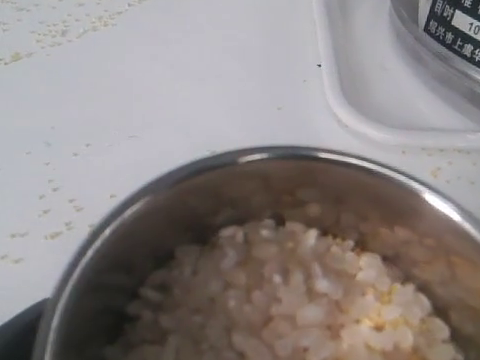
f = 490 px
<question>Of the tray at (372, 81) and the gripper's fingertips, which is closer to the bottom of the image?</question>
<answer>the gripper's fingertips</answer>
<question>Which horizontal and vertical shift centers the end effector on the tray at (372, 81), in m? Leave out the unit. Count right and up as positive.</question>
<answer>0.053, 0.043</answer>
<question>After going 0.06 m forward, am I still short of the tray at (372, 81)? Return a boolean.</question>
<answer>true</answer>
